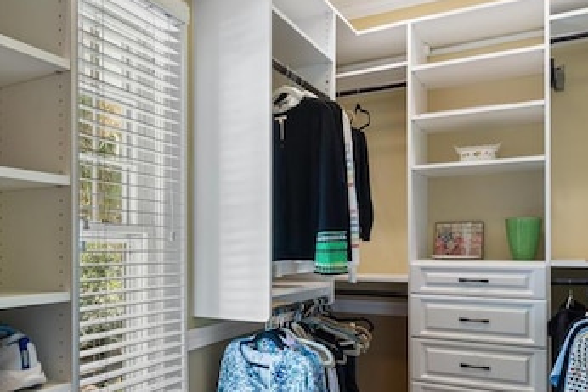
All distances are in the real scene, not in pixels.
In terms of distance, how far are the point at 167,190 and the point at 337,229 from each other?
730mm

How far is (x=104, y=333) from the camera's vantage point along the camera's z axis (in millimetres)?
1692

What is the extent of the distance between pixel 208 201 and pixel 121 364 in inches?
29.3

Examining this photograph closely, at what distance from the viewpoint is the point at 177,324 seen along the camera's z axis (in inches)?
80.1

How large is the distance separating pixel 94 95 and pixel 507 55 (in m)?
2.06

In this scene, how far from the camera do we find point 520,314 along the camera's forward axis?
2.45 meters

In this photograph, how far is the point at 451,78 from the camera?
3067mm

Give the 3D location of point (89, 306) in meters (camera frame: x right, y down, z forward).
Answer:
(-0.69, 0.38, 1.68)

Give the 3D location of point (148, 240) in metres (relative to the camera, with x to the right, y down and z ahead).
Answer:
(-0.57, 0.18, 1.97)

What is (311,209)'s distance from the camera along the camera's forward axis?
7.41 feet

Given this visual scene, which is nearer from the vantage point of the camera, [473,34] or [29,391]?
[29,391]

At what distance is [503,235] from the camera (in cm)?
296

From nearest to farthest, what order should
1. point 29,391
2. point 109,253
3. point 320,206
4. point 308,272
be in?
1. point 29,391
2. point 109,253
3. point 320,206
4. point 308,272

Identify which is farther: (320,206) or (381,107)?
(381,107)

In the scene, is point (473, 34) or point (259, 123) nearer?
point (259, 123)

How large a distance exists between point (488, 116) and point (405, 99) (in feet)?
2.18

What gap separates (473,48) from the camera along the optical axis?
315 centimetres

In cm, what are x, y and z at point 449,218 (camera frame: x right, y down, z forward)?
(95, 14, 311)

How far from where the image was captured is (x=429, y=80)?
3.09 metres

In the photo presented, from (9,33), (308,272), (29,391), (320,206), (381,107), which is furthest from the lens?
(381,107)

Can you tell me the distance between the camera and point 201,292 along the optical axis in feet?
7.02

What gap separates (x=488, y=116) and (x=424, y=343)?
127 centimetres

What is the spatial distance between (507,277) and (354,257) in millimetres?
785
